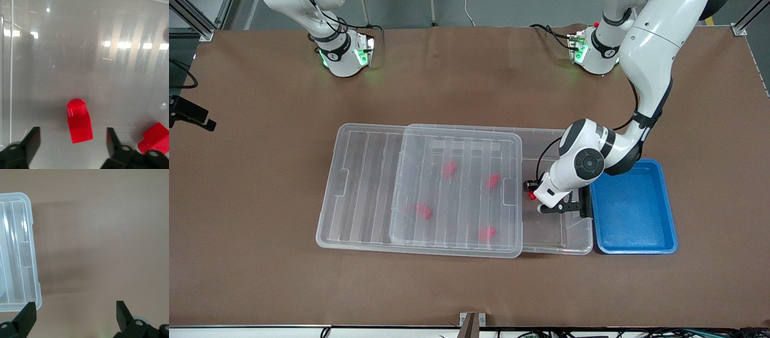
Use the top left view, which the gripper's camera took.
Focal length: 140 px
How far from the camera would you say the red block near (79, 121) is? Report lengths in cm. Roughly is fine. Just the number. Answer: 18
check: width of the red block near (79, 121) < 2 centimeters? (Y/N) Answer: N.
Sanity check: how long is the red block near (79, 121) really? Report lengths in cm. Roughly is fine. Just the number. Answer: 6
